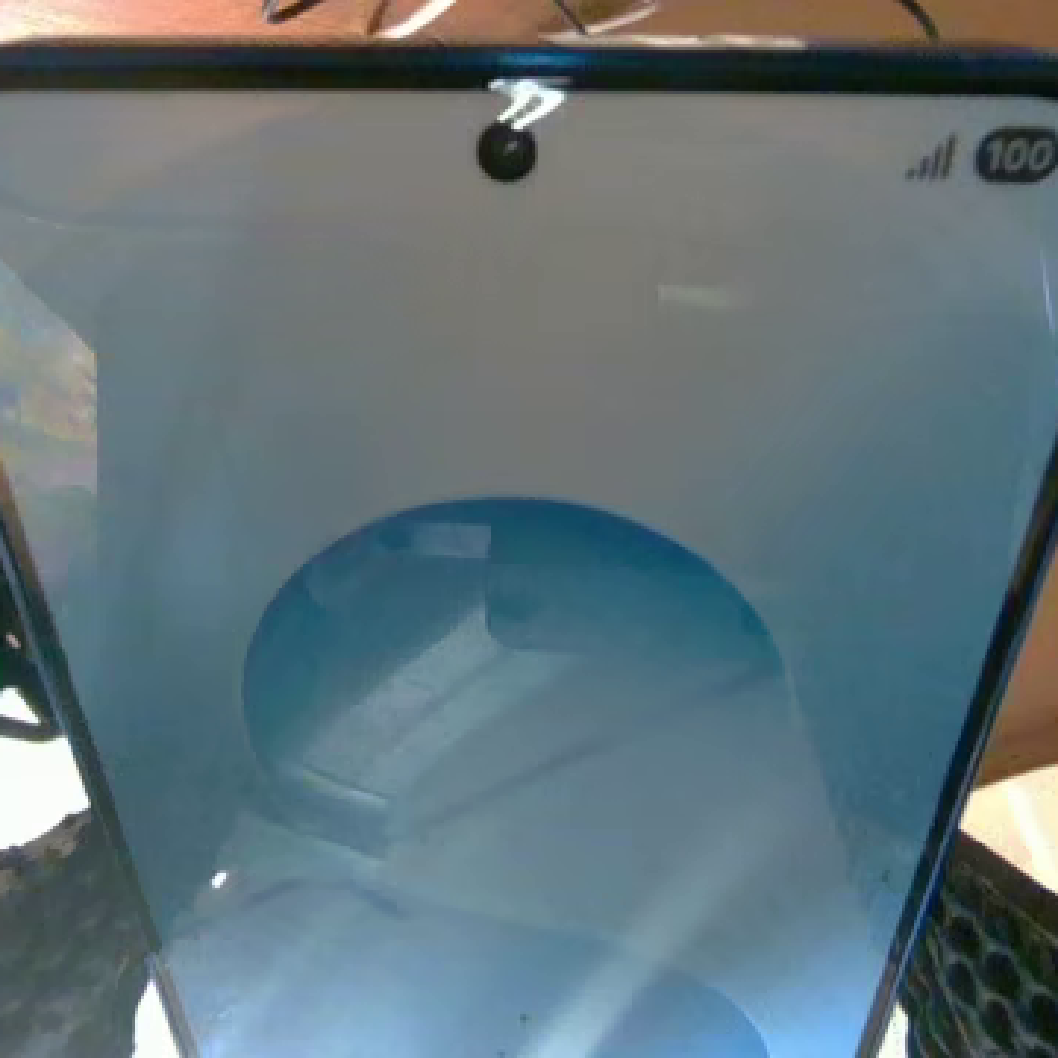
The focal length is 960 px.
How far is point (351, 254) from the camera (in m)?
0.061
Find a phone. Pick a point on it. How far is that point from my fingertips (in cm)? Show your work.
Where the fingertips would meet: pixel (529, 868), depth ≈ 9.5 cm
Phone: pixel (527, 377), depth ≈ 6.4 cm
Ahead = object depth - fingertip depth = 6.4 - 9.5 = -3.1 cm
Right of the fingertips ≈ 0.0 cm
Down from the fingertips ≈ -4.4 cm
Total distance = √(ahead² + right² + down²) = √((-3.1)² + 0.0² + (-4.4)²) = 5.4 cm
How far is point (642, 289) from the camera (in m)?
0.061
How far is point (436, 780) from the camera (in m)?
0.080
